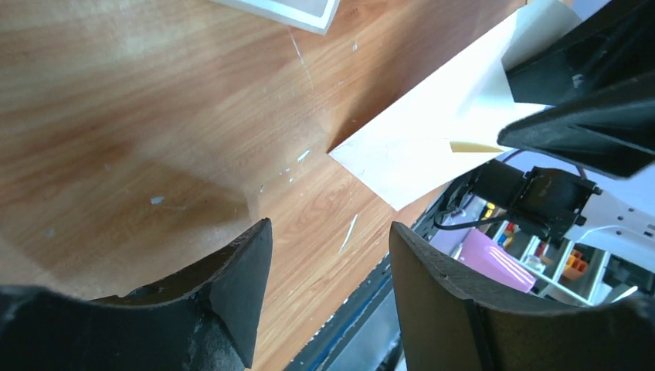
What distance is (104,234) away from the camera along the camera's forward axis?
10.1cm

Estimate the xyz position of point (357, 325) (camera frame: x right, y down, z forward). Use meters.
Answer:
(0.029, 0.166, 0.405)

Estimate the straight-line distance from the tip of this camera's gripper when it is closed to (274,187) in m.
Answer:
0.032

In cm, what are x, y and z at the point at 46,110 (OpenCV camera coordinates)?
(-6.5, -1.8, 7.5)

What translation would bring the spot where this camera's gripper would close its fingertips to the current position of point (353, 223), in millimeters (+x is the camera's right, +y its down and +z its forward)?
(16, 9, 101)

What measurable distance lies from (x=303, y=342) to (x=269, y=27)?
10.50 inches

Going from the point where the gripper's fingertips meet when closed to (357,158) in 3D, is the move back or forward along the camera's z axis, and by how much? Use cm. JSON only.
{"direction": "forward", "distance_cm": 5.0}

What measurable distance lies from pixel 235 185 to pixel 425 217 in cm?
33.6

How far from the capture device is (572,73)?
0.199 meters

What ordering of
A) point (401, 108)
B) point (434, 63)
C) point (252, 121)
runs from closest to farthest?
1. point (252, 121)
2. point (401, 108)
3. point (434, 63)

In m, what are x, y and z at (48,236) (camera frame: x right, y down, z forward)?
(-0.076, 0.013, 0.088)

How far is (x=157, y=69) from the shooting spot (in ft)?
0.294

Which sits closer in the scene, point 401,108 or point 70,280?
point 70,280

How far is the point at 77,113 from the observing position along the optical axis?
8.0cm

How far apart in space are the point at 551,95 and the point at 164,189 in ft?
0.753

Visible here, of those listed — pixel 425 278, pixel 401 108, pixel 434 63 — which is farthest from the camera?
pixel 434 63

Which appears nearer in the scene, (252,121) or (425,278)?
(425,278)

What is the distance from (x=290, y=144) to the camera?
0.148m

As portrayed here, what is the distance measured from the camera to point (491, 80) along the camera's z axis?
20.1 centimetres

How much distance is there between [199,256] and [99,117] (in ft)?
0.233

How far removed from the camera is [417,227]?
0.424 metres

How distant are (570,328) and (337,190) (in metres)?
0.165

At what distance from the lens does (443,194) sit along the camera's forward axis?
448mm

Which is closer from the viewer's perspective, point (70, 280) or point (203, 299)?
point (203, 299)

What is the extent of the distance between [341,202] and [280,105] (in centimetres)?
9.8

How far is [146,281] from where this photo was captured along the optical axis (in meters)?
0.122

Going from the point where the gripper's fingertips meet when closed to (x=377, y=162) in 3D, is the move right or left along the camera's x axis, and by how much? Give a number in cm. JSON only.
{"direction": "right", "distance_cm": 3.0}
